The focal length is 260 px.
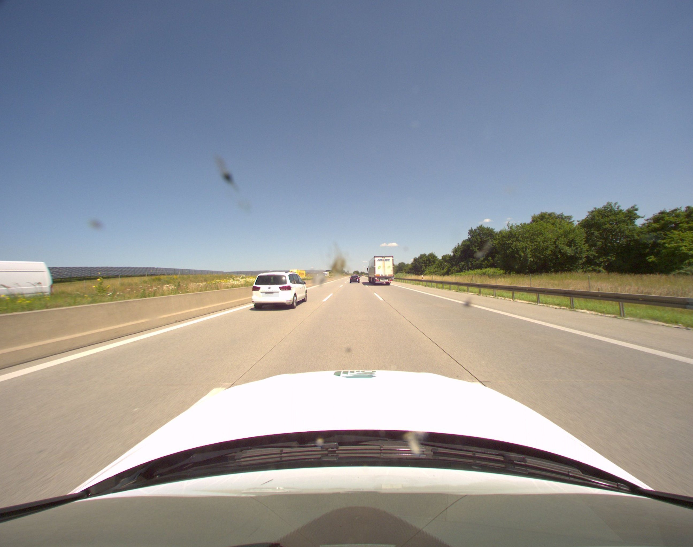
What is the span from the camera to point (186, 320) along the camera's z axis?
903cm

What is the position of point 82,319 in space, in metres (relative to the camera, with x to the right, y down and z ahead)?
(-6.07, 1.06, 5.86)

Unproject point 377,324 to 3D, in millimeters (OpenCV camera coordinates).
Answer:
(780, 1553, 7828)

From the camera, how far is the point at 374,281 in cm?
3737

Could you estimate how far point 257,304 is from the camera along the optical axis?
8.65 meters

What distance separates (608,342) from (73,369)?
9966mm

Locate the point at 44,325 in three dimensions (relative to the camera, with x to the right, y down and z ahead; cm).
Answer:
(-607, 105, 513)

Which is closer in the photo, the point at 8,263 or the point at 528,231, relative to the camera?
the point at 8,263

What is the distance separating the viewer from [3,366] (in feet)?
14.5

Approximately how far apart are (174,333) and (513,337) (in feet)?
28.2

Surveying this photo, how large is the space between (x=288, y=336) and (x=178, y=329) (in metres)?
3.48

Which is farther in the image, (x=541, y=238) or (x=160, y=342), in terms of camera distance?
(x=541, y=238)

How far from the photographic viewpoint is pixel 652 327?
22.4ft

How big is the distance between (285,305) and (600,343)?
30.4 feet

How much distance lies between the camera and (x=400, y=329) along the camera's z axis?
702cm

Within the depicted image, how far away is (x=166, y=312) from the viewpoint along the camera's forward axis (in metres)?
8.44

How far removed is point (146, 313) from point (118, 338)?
1.31 meters

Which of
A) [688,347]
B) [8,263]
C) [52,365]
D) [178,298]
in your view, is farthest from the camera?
[8,263]

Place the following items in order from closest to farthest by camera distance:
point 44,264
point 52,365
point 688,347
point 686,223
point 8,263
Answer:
point 52,365 → point 688,347 → point 8,263 → point 44,264 → point 686,223

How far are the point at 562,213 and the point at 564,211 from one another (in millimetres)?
399

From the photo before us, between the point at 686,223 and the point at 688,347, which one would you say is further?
the point at 686,223

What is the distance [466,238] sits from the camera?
69.3 m

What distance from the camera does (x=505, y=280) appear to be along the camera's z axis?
27727mm
